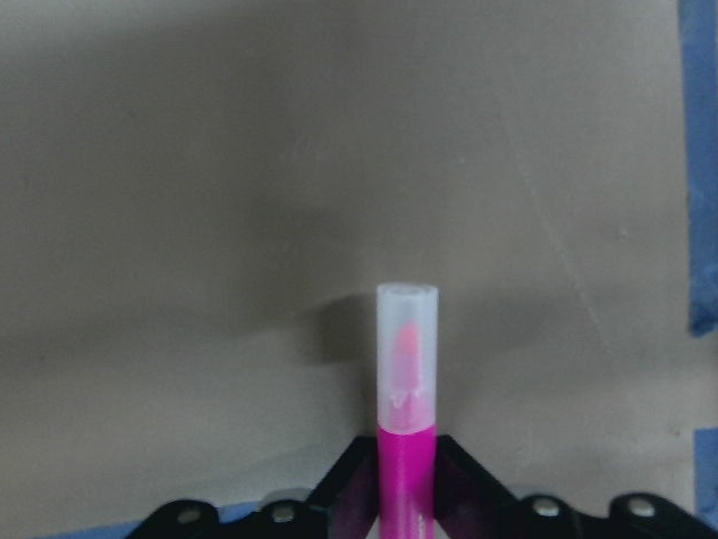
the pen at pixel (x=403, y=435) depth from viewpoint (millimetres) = 136
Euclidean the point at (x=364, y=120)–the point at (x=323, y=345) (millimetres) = 64
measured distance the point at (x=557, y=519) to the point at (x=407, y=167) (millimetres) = 90
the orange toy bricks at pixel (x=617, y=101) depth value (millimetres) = Not in view.
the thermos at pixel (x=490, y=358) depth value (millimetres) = No thermos in this image.
